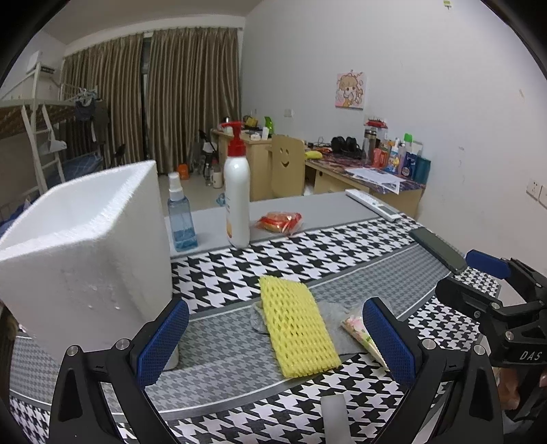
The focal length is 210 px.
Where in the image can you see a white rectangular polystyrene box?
[85,246]

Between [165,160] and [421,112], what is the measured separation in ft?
11.720

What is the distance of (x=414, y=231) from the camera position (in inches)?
16.40

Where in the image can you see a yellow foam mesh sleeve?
(296, 328)

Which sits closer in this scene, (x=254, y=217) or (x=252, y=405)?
(x=252, y=405)

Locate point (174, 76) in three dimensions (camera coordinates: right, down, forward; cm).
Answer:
(-164.5, -264.2, 238.6)

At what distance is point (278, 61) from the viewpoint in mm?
1889

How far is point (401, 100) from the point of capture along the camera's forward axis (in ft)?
3.018

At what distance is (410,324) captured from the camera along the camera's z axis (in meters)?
0.223

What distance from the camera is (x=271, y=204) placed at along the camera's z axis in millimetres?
508

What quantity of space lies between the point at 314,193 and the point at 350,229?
27.25 inches

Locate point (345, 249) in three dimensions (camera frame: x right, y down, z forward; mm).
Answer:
(127, 21, 365)

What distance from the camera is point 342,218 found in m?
0.470

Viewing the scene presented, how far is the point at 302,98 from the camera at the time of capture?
1.748m

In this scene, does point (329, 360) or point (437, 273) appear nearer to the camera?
point (329, 360)

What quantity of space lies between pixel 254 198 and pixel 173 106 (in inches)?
96.42

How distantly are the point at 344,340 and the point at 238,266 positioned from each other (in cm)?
18.4

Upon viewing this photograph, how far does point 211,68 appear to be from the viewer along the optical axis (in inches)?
102.02

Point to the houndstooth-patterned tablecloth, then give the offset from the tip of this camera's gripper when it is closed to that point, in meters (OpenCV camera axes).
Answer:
(308, 253), offset (0.056, -0.009, 0.219)

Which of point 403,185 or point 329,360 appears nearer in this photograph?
point 329,360
